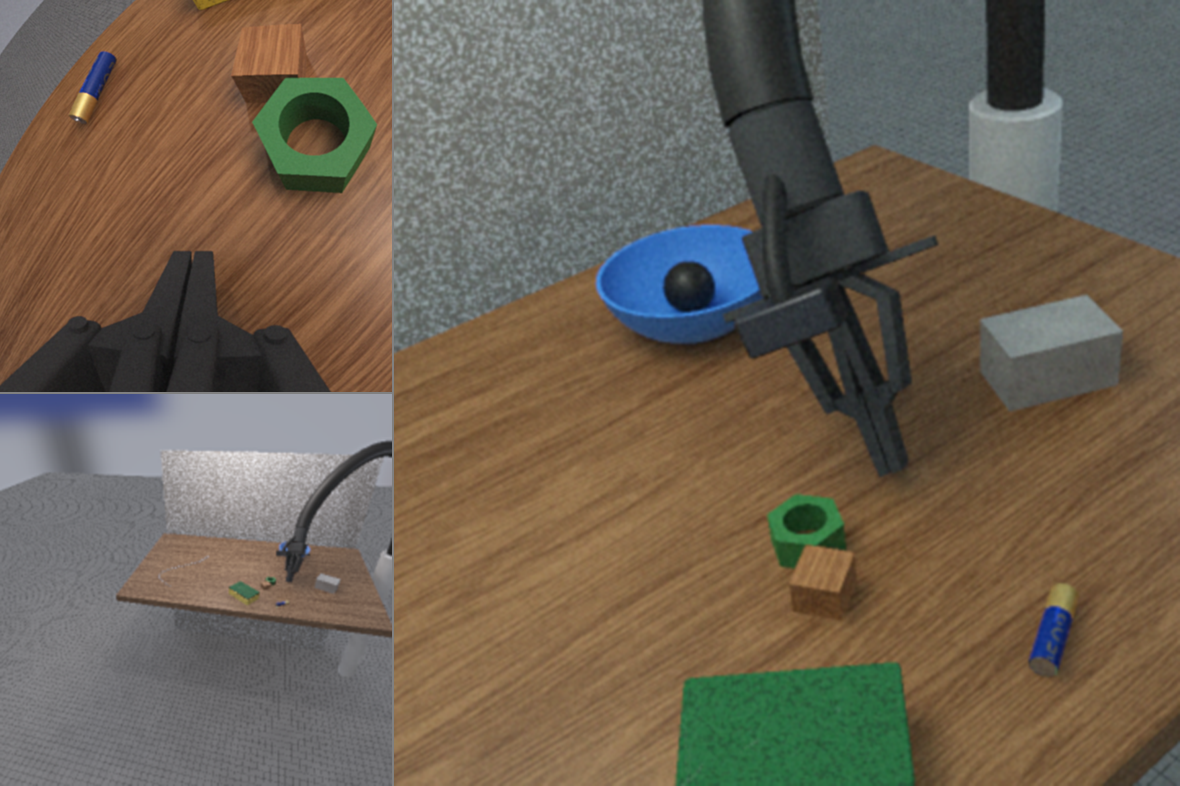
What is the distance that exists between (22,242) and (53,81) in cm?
207.5

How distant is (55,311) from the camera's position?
0.478ft

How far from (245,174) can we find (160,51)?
104mm

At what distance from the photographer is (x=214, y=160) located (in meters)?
0.123

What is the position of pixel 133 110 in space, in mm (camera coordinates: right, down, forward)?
(-37, -50, 155)

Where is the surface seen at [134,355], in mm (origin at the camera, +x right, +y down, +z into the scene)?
(-12, 29, 44)

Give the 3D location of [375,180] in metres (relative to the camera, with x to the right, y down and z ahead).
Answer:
(0.068, -0.006, 0.090)

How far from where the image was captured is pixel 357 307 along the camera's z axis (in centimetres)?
8.3

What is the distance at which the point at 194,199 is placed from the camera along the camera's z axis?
122 millimetres

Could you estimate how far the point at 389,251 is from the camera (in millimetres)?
82

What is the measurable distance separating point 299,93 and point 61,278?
0.513 feet

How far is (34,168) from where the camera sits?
0.621 feet

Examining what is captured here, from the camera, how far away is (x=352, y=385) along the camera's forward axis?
7.5 centimetres

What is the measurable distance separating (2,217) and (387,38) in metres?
0.293

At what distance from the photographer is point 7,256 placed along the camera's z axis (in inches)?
7.22

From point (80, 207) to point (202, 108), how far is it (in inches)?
3.50

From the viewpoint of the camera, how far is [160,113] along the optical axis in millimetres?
144
